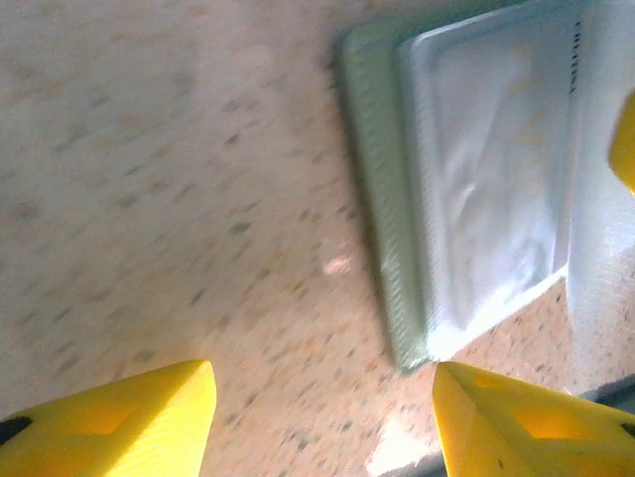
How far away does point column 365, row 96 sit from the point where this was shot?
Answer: About 9.3cm from the camera.
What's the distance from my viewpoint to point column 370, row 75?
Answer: 9.2cm.
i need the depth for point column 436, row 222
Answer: Close to 11.6cm.
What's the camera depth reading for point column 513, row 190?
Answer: Around 12.6cm.
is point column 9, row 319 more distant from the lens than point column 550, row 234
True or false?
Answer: False
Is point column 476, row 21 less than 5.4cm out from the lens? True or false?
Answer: False
